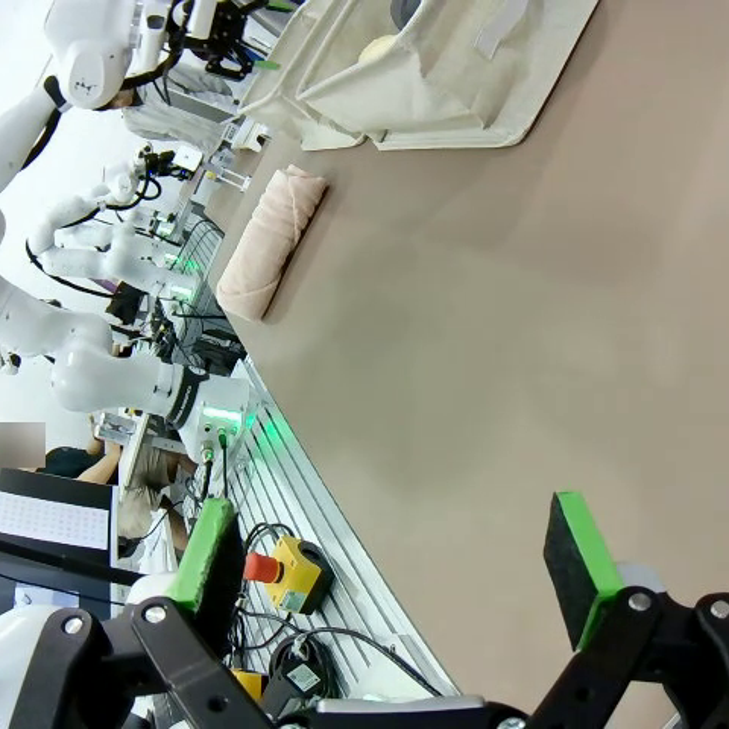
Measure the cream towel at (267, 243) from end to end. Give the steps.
Physical span ≈ 21.8 cm
Opposite edges: (232, 315), (304, 171)
Span in the image = sqrt((304 - 232)^2 + (315 - 171)^2) = 161 px
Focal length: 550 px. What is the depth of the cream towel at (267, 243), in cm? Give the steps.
Depth = focal length * physical span / span in the image = 550 * 21.8 / 161 = 74.5 cm
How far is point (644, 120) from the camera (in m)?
0.30
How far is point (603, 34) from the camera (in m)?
0.35
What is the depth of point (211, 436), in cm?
104.1
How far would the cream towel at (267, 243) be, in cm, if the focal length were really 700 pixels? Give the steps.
Depth = focal length * physical span / span in the image = 700 * 21.8 / 161 = 94.8 cm
